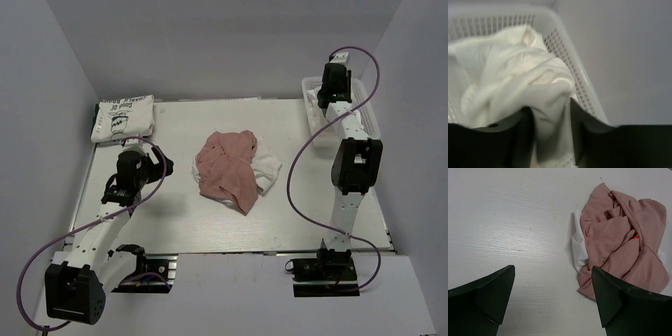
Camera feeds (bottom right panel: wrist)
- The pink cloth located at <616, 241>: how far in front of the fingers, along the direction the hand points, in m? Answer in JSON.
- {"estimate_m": 0.129}
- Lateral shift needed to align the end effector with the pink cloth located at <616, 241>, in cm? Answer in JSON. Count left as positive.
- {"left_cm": -13.3}
